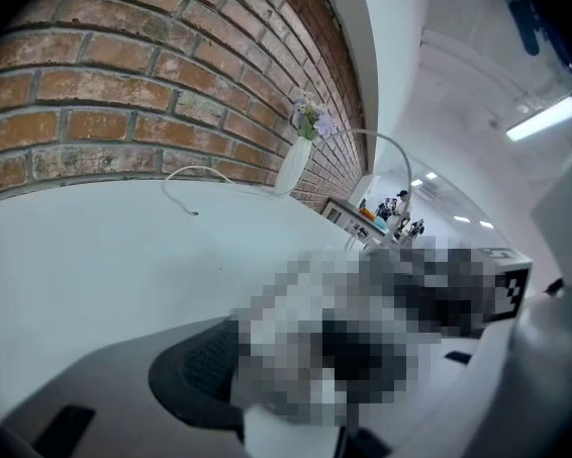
Q: The surface at (387, 124) vs the surface at (245, 243), which is nearer the lens?
[1] the surface at (387, 124)
[2] the surface at (245, 243)
A: [2]
Q: The surface at (350, 196) vs the surface at (382, 222), which is nearer the lens?
[1] the surface at (382, 222)
[2] the surface at (350, 196)
A: [1]
Q: The surface at (180, 211) vs the surface at (336, 200), which is nearer the lens?
[1] the surface at (336, 200)
[2] the surface at (180, 211)
A: [2]
Q: From the camera, how far is the surface at (360, 200)?
[1] 6.3 ft
[2] 9.5 ft
A: [2]
